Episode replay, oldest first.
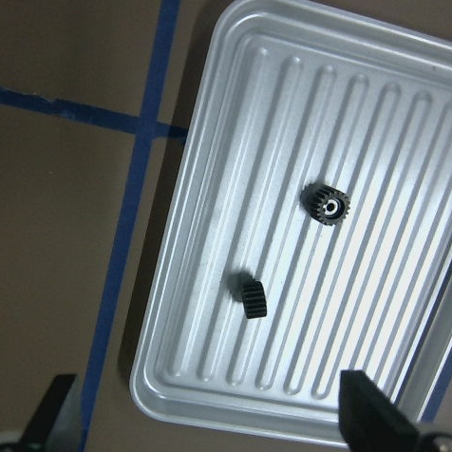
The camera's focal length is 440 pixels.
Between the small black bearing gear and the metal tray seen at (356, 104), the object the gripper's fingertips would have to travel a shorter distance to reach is the small black bearing gear.
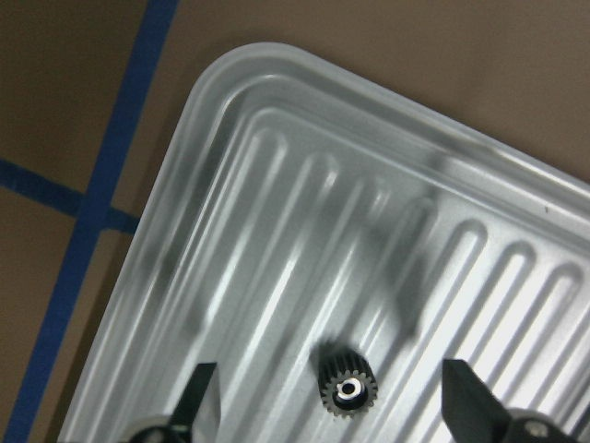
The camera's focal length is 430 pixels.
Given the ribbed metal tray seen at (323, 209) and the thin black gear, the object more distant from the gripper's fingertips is the ribbed metal tray.
